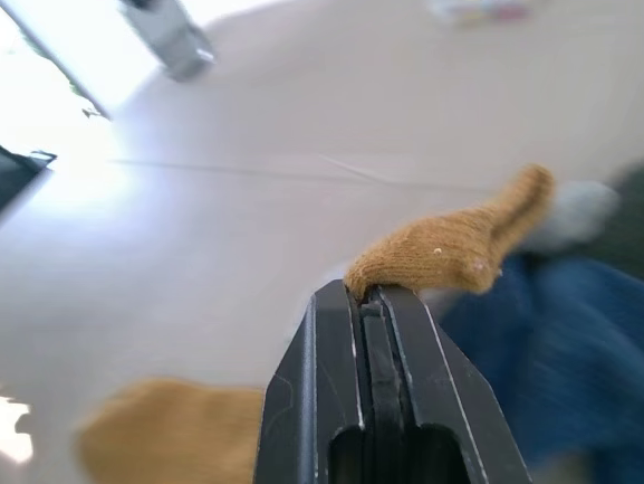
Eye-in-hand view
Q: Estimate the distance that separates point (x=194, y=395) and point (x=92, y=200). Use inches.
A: 16 in
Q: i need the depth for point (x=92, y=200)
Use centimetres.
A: 57 cm
